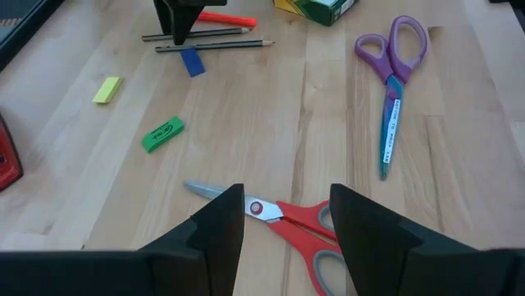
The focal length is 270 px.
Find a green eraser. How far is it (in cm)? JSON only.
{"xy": [172, 127], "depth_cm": 29.3}
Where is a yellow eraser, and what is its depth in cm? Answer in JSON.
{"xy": [102, 98], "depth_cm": 33.9}
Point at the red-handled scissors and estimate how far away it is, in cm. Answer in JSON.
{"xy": [283, 215], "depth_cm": 22.0}
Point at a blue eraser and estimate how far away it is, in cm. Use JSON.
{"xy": [189, 53], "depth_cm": 35.5}
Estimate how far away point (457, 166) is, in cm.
22.4
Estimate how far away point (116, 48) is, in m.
0.405
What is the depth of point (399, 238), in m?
0.063
